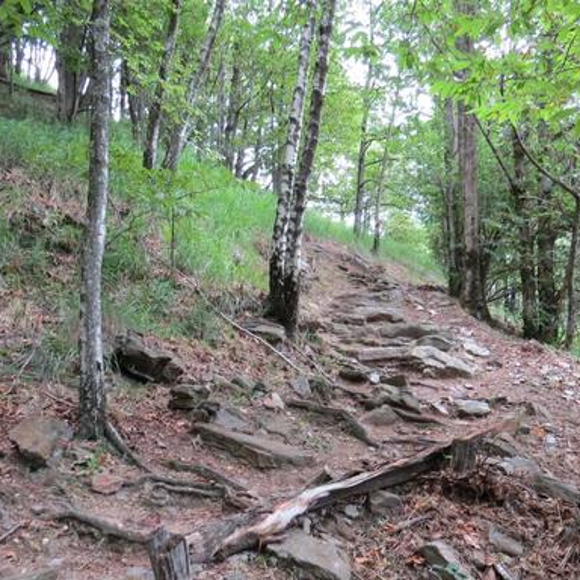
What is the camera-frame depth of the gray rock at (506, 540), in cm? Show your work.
Edges: (488, 532), (524, 553)
True size across the line of sight ≈ 31.8 cm
Size in pixels = sqrt((524 - 488)^2 + (553 - 532)^2) = 42 px
Focal length ≈ 540 px
Distance = focal length * true size / size in pixels = 540 * 31.8 / 42 = 408.9 cm
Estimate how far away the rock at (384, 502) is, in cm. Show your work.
Edges: (366, 502), (403, 502)
True size across the line of sight ≈ 30.3 cm
Size in pixels = 403 - 366 = 37 px
Distance = focal length * true size / size in pixels = 540 * 30.3 / 37 = 442.2 cm
